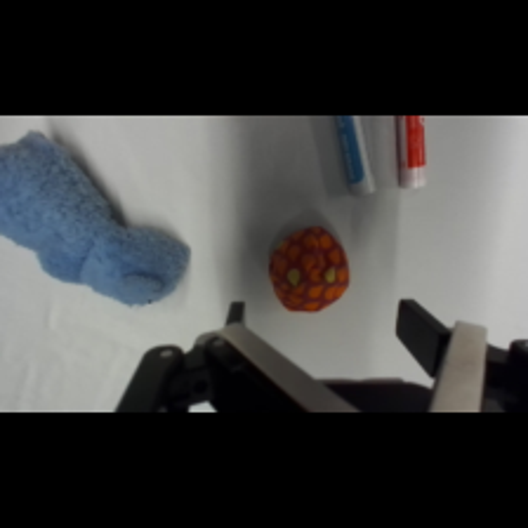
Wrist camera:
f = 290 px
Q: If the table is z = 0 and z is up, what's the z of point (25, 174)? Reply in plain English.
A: It's 6 centimeters up.
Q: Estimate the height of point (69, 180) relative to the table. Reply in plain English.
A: Its height is 4 centimeters.
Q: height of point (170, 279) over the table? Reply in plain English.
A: It's 4 centimeters up.
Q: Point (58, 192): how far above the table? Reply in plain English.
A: Its height is 5 centimeters.
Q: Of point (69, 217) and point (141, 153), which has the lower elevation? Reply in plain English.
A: It's point (141, 153).
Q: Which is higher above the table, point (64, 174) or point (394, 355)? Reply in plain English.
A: Point (64, 174) is higher.
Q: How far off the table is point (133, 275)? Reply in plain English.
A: It's 6 centimeters up.
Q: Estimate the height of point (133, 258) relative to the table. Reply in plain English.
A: Its height is 5 centimeters.
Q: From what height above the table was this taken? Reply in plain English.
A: The camera is at 25 centimeters.
